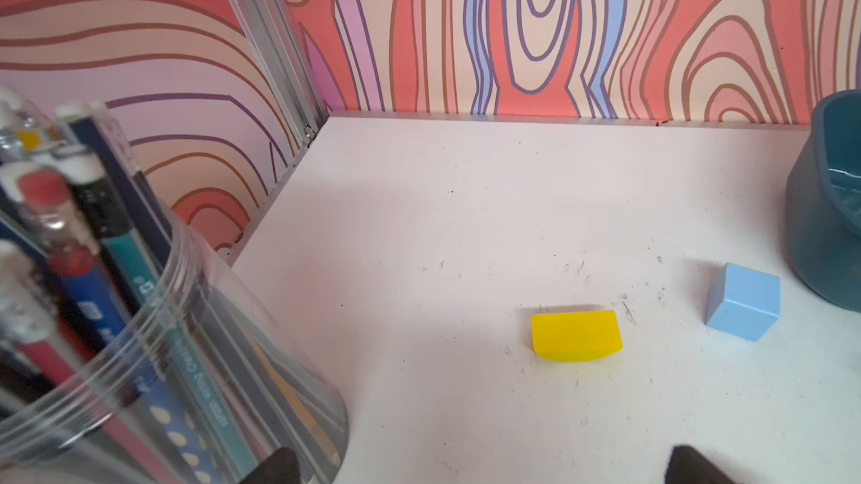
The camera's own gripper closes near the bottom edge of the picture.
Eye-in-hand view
### how far left-right is the light blue cube near (x=746, y=291) relative to the hand
Approximately 157 millimetres right.

### Along the line the hand is pointing, how far ahead of the fingertips does the light blue cube near (x=746, y=291) lie?
131 millimetres more.

